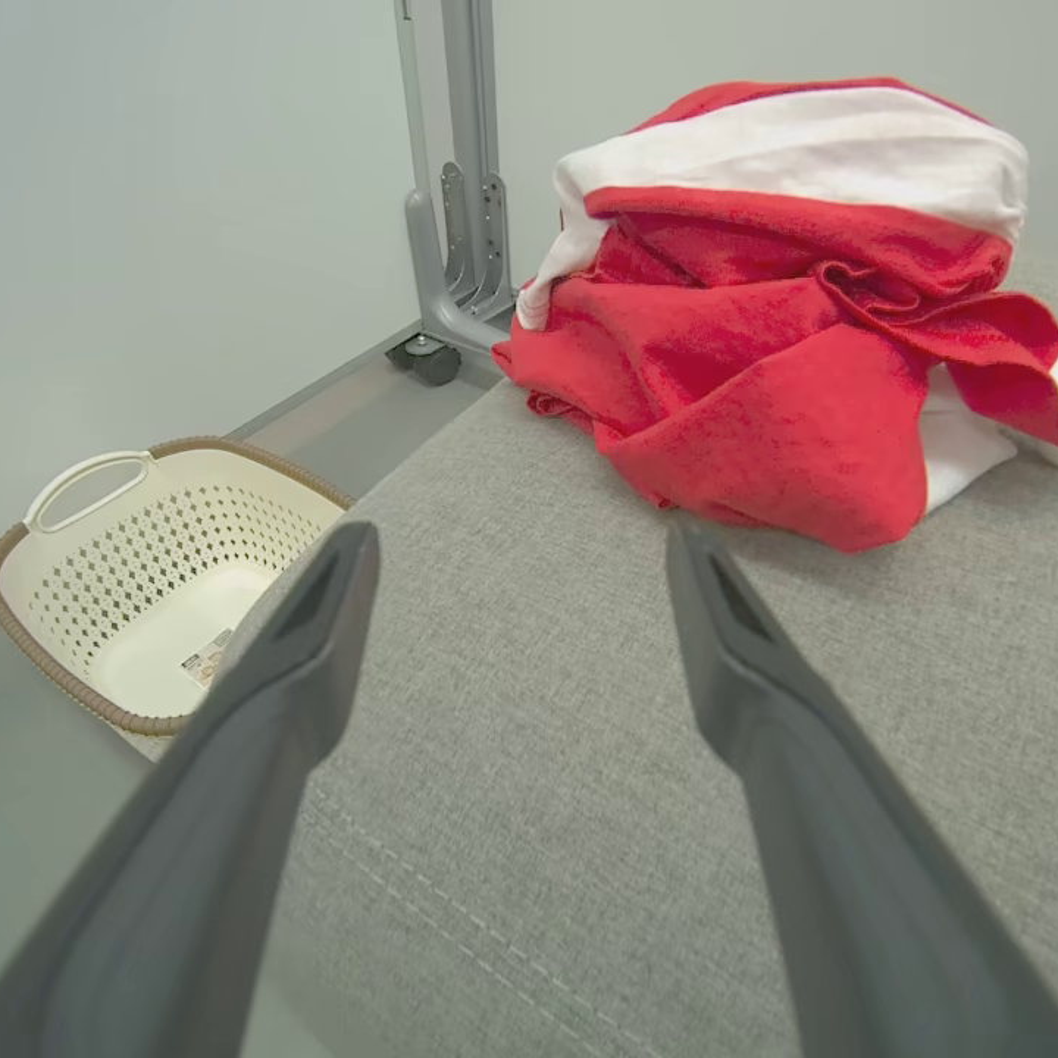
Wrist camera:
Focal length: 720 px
Question: I'd like to know the width of the garment. In centimeters, please.
Answer: 17.5 centimeters

Question: Depth estimate for the basket, please. In centimeters, please.
Answer: 62.3 centimeters

